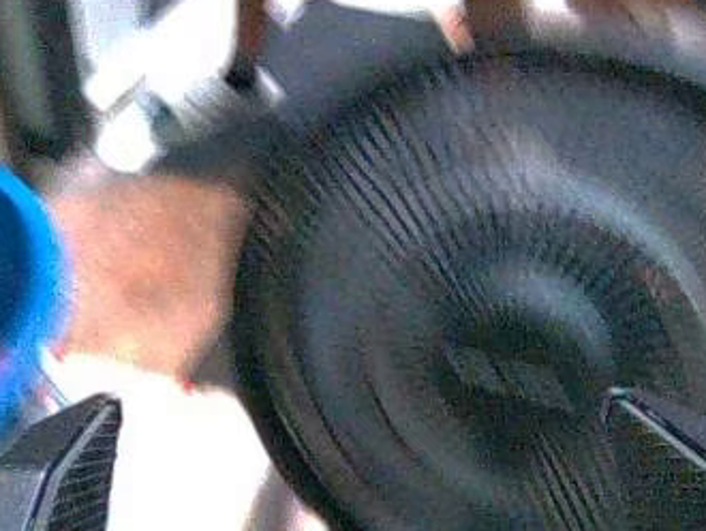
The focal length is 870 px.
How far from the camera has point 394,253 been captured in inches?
18.43

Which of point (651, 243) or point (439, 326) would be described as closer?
point (651, 243)

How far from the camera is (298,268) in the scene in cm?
49.6

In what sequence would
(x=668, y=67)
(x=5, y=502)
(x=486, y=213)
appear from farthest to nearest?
1. (x=486, y=213)
2. (x=668, y=67)
3. (x=5, y=502)

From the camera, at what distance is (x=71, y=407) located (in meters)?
0.102

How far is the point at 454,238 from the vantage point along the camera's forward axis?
1.483ft

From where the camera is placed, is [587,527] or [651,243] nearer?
[651,243]

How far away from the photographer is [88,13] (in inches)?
52.31

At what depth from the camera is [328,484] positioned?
556 millimetres

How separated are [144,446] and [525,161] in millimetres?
440

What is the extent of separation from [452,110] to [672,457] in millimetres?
344

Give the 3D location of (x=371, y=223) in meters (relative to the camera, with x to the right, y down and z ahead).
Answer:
(0.009, -0.021, 0.468)

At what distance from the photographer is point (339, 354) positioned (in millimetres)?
505

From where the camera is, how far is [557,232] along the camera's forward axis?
1.408 ft

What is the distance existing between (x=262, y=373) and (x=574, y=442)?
0.185 m

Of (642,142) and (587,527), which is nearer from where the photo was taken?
(642,142)

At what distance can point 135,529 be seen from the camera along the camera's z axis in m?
0.651

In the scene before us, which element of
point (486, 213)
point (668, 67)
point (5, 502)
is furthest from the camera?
point (486, 213)

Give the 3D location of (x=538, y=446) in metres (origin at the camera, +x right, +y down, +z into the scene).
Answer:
(0.097, 0.096, 0.471)

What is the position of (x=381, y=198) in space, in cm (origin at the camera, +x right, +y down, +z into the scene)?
(1.4, -3.4, 46.0)

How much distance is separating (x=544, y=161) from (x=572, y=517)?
0.199 m

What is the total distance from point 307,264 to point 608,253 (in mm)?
160

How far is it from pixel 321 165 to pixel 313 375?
130 millimetres
